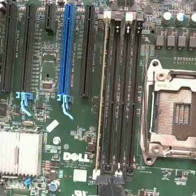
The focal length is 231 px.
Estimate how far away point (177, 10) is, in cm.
22.6
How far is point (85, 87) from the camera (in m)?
0.225
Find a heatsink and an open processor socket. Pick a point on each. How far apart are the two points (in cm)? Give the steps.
Heatsink: pixel (18, 152), depth: about 22.7 cm
Open processor socket: pixel (180, 115), depth: about 22.1 cm
Gap in the image plane: about 16.2 cm
Depth gap = 22.7 - 22.1 = 0.6 cm
Distance = sqrt(gap in the image plane^2 + depth gap^2) = sqrt(16.2^2 + 0.6^2) = 16.2 cm
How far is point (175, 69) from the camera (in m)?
0.221
